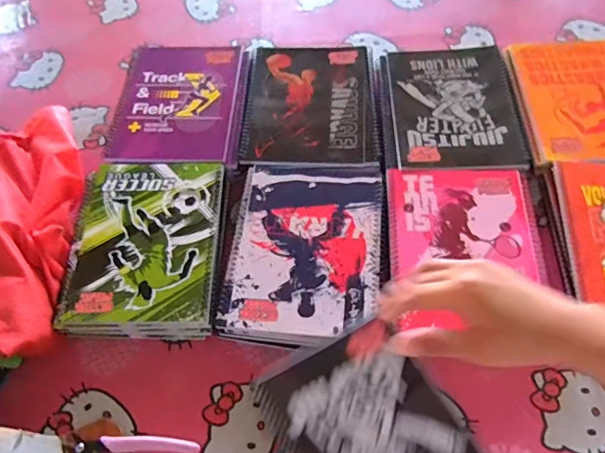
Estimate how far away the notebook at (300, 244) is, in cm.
48.2
